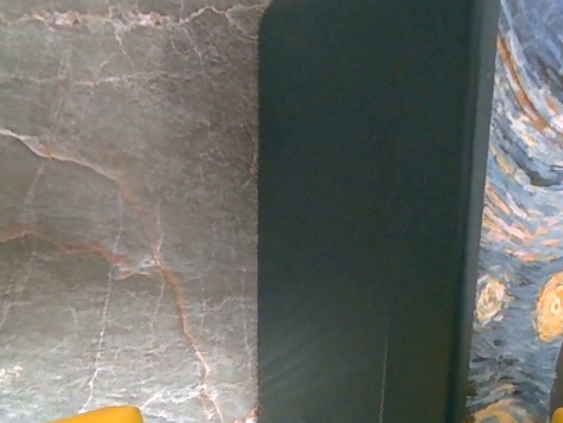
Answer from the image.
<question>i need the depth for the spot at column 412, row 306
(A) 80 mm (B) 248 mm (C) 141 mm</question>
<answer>A</answer>
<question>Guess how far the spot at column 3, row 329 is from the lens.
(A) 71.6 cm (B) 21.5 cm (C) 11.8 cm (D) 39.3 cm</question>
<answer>C</answer>
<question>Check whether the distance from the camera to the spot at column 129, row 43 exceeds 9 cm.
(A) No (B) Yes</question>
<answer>B</answer>
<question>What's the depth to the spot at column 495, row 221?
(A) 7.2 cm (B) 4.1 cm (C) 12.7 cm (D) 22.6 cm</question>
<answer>A</answer>
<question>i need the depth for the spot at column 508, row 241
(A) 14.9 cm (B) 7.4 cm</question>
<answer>B</answer>
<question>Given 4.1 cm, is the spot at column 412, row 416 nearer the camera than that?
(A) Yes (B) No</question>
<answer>B</answer>
